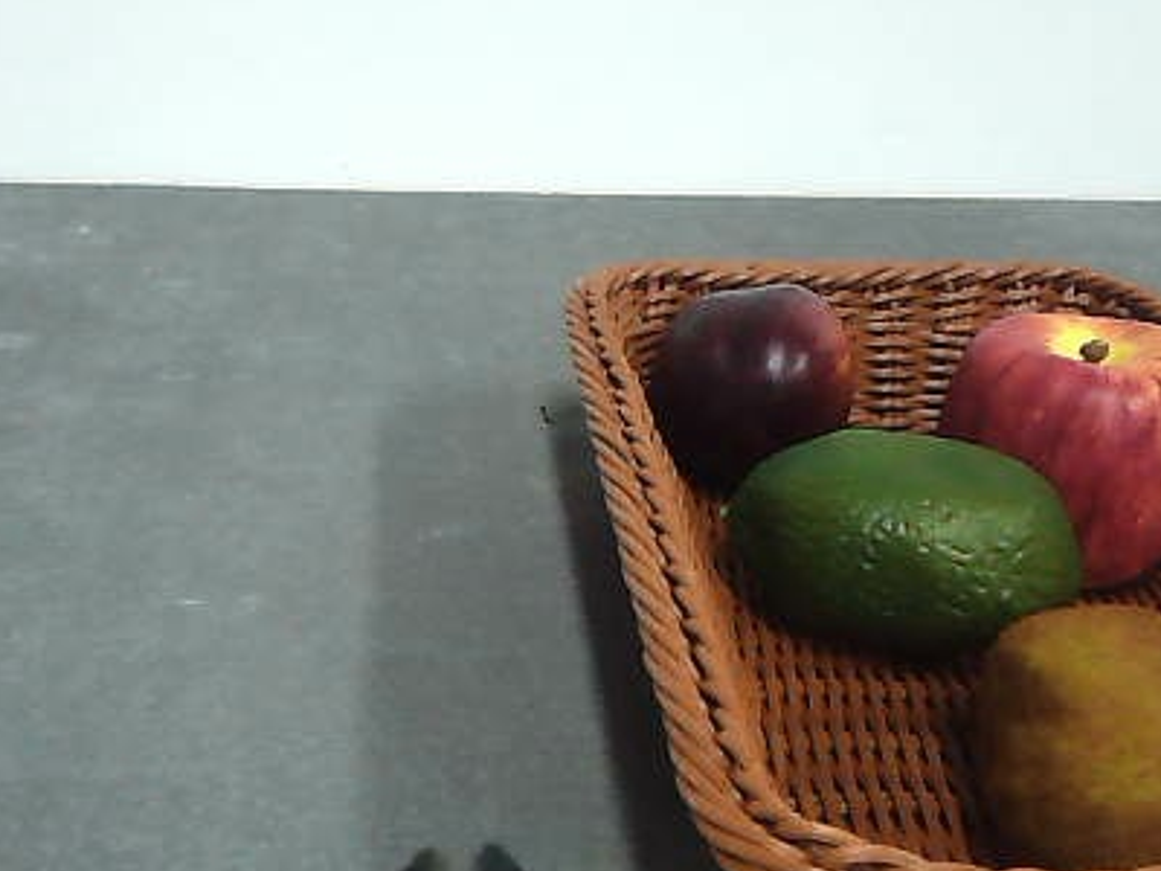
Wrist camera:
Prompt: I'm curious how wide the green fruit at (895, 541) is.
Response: 2 inches.

